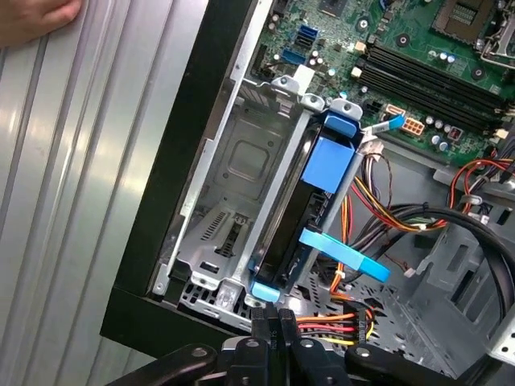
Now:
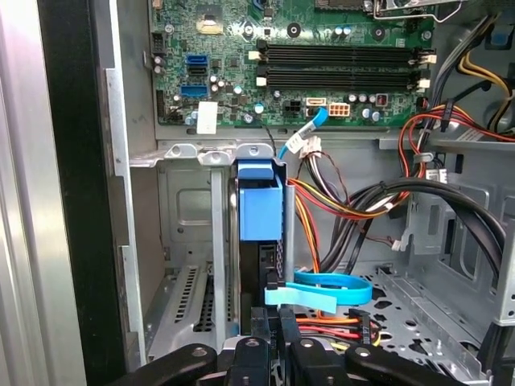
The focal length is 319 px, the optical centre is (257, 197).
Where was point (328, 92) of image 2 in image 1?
[409, 107]
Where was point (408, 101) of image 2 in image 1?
[478, 146]
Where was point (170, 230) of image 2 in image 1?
[217, 172]
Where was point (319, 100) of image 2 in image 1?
[399, 111]
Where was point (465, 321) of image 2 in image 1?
[450, 357]
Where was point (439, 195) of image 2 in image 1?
[475, 233]
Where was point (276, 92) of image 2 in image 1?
[364, 88]
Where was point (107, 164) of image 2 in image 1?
[229, 64]
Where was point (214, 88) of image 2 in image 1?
[312, 62]
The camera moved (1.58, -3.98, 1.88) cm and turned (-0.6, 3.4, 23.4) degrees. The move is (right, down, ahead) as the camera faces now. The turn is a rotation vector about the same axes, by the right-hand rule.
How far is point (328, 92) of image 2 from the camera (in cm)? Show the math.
In image 1: (409, 107)
Lens distortion: small
Corrected for the turn = (409, 107) rotated by (0.6, -3.4, -23.4) degrees = (340, 57)
Disparity in y = 57 - 92 = -35 px
Pixels from centre = 57 - 197 = -140 px
Depth = (focal length · move down - pixels from centre · move ahead) / disparity = (319 · (-3.98) - (-140) · 1.88) / (-35) = (-1269.62 - (-263.2)) / (-35) = -1006.42 / (-35) = 28.8 cm
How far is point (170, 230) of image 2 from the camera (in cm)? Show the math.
In image 1: (217, 172)
Lens distortion: small
Corrected for the turn = (217, 172) rotated by (0.6, -3.4, -23.4) degrees = (191, 190)
Disparity in y = 190 - 230 = -40 px
Pixels from centre = 190 - 197 = -7 px
Depth = (focal length · move down - pixels from centre · move ahead) / disparity = (319 · (-3.98) - (-7) · 1.88) / (-40) = (-1269.62 - (-13.16)) / (-40) = -1256.46 / (-40) = 31.4 cm
